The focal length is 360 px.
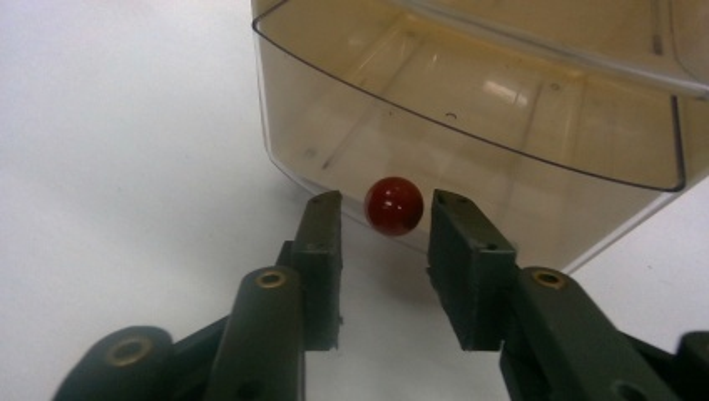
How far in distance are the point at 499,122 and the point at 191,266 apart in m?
0.161

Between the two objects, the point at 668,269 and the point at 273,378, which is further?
the point at 668,269

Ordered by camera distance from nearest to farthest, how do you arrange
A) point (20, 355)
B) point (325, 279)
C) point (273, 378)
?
point (273, 378)
point (325, 279)
point (20, 355)

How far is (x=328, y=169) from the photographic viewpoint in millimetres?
156

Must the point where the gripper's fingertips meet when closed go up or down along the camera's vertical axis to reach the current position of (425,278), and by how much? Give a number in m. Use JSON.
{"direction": "down", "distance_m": 0.026}

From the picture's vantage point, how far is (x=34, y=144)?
174 mm

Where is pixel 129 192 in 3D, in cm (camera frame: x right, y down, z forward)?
(-10.1, -0.3, 16.3)

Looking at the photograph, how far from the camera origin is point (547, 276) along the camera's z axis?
0.072 m

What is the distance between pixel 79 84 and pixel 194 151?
0.086 m

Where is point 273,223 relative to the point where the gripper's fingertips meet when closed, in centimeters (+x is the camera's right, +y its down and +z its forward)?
(-4.4, 0.4, 4.9)

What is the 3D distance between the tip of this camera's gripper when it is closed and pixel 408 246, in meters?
0.051

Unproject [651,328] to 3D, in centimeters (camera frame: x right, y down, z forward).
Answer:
(12.3, 5.3, 14.9)

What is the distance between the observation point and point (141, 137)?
0.600 feet

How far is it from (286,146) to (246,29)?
5.40 inches

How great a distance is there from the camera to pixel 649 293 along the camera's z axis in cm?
15.9

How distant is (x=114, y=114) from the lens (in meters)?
0.190

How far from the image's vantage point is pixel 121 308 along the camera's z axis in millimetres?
133

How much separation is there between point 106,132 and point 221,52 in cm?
8.7

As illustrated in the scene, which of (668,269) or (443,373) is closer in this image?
(443,373)

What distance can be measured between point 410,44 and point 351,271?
143 mm

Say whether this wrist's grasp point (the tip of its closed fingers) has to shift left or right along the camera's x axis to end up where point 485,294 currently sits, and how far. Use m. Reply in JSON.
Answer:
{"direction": "right", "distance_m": 0.018}

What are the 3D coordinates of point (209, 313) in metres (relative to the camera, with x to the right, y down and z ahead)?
(-0.054, 0.042, 0.135)

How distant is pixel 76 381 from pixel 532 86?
23.3 cm

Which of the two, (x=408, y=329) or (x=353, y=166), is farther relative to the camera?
(x=353, y=166)

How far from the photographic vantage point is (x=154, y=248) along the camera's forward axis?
148 mm

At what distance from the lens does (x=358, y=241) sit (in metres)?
0.160

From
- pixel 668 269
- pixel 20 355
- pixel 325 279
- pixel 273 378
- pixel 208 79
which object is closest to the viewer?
pixel 273 378
